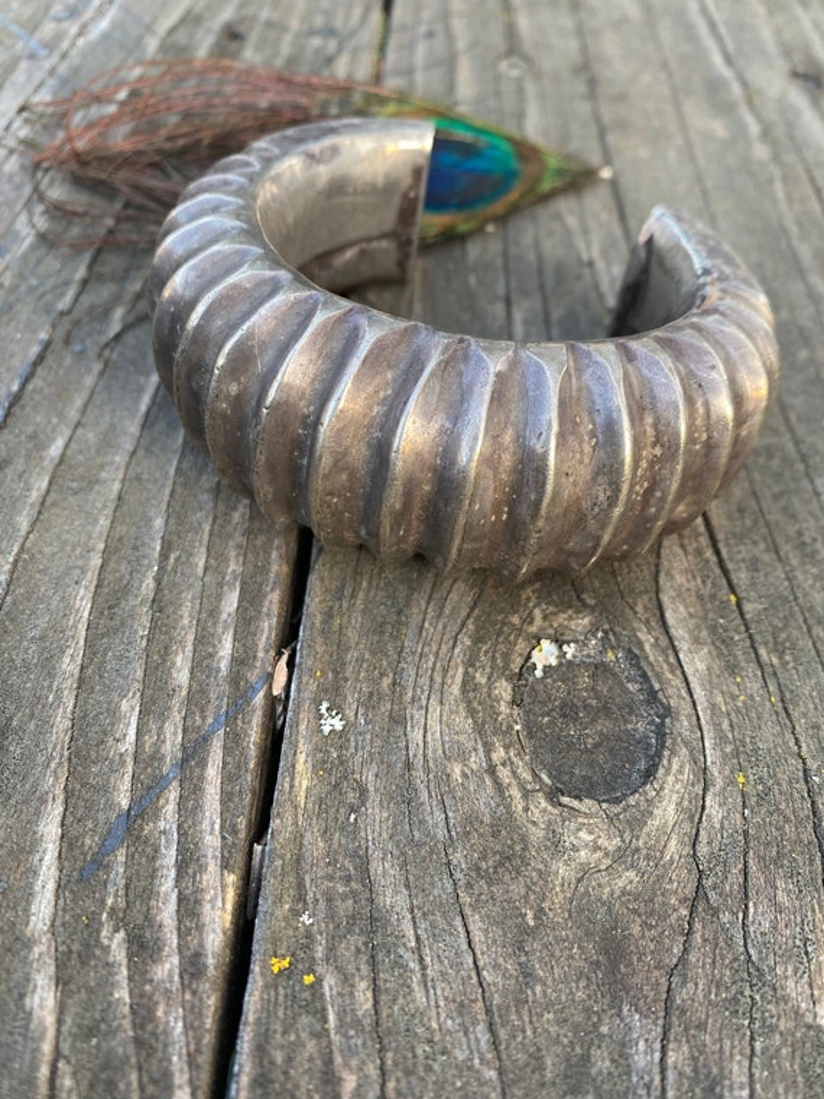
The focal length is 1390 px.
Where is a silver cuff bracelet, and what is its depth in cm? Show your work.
Location: (440, 392)
Edge pixels: (149, 288), (743, 457)
Span in pixels = sqrt((743 - 149)**2 + (457 - 288)**2) = 618 px
Real span ~ 6.5 cm
Distance = focal length * real span / span in pixels = 1390 * 6.5 / 618 = 14.6 cm
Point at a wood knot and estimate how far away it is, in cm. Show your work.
Location: (590, 717)
Edge pixels: (555, 638), (625, 797)
Span in pixels = sqrt((625 - 555)**2 + (797 - 638)**2) = 174 px
Real span ~ 1.8 cm
Distance = focal length * real span / span in pixels = 1390 * 1.8 / 174 = 14.4 cm
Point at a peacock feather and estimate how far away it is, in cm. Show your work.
Location: (256, 101)
Edge pixels: (44, 106), (599, 171)
Span in pixels = sqrt((599 - 44)**2 + (171 - 106)**2) = 559 px
Real span ~ 8.5 cm
Distance = focal length * real span / span in pixels = 1390 * 8.5 / 559 = 21.1 cm
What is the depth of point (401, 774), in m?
0.141
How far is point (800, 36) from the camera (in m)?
0.257
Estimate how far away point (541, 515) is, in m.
0.143
